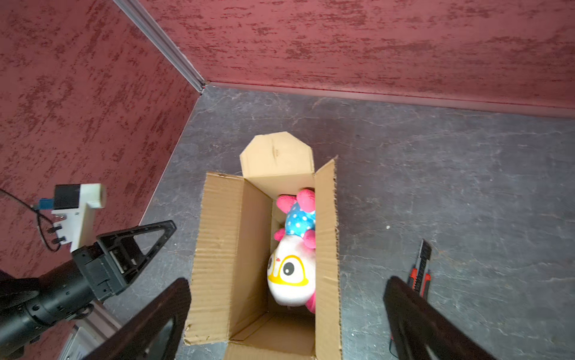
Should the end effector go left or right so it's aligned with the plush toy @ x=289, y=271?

Hmm, right.

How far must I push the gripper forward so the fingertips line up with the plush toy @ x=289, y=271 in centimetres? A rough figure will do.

Around 18cm forward.

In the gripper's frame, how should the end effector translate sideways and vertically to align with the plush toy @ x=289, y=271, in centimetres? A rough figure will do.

Shift 1cm right and 21cm down.

